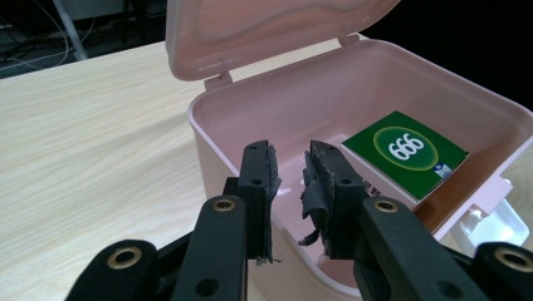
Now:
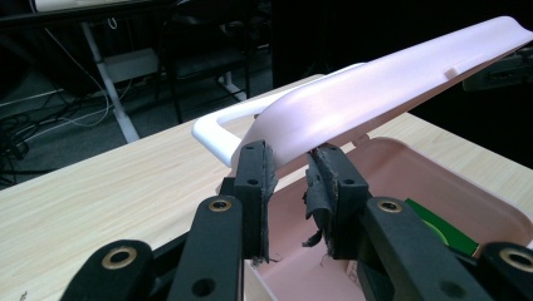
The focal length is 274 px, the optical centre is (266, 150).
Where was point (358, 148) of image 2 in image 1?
[345, 48]
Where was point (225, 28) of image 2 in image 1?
out of view
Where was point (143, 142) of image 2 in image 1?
[98, 60]
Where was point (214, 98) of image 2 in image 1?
hidden
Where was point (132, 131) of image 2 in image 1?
hidden
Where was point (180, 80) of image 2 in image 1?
[150, 20]
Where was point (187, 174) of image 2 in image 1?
[150, 94]
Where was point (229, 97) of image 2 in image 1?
hidden
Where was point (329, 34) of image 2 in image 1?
out of view
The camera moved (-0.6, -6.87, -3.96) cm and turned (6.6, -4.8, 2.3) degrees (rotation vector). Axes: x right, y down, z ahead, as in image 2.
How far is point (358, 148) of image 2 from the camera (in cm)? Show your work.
In image 1: (345, 48)
Lens distortion: small
Corrected for the turn = (345, 48) rotated by (-6.6, 4.8, -2.3) degrees = (364, 77)
Parallax in y = 77 - 148 = -71 px
Pixels from centre = 77 - 150 = -73 px
Depth = (focal length · move down - pixels from centre · move ahead) / parallax = (274 · (-6.87) - (-73) · (-3.96)) / (-71) = (-1882.38 - 289.08) / (-71) = -2171.46 / (-71) = 30.6 cm
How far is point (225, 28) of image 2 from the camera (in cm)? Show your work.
In image 1: out of view, so can't triangulate
Depth ≈ 144.4 cm
